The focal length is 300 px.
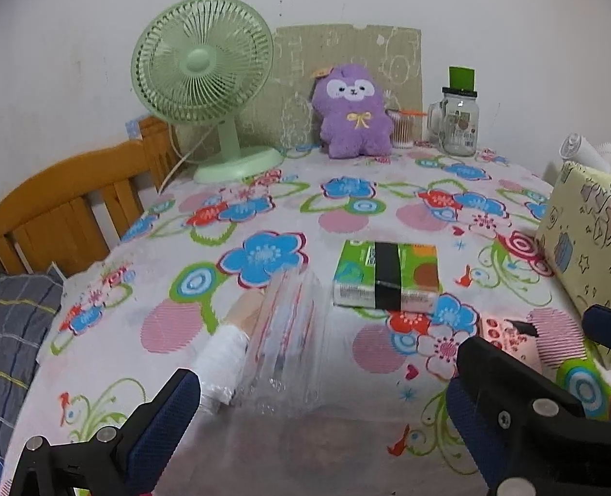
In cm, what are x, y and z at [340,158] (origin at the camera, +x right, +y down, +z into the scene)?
(6.2, -16.6, 53.0)

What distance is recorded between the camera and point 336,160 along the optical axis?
526mm

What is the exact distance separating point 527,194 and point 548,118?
0.529 m

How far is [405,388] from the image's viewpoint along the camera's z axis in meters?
0.146

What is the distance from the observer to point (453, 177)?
0.419 m

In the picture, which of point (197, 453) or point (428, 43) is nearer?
point (197, 453)

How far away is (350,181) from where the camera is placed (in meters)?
0.420

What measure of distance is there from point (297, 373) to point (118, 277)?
0.791 feet

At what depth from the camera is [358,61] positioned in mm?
556

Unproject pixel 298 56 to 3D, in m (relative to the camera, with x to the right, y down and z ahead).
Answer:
(-0.019, -0.415, 0.547)

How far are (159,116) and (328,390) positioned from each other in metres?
0.455

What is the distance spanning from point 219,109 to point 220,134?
99 millimetres

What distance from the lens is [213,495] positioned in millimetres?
102

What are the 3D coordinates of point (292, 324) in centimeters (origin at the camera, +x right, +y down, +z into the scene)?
(-0.8, 4.4, 16.9)

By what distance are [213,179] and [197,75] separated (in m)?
0.192

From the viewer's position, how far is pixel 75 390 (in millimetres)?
157

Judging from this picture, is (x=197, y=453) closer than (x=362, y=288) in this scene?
Yes

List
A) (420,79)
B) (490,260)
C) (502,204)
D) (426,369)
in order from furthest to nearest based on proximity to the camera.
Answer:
(420,79) → (502,204) → (490,260) → (426,369)

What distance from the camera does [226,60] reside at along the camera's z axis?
0.357 metres

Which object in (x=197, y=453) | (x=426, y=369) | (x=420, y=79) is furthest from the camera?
(x=420, y=79)

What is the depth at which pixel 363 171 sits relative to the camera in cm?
45.8

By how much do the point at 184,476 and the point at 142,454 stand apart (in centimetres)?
8.2

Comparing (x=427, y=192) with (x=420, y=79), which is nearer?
(x=427, y=192)
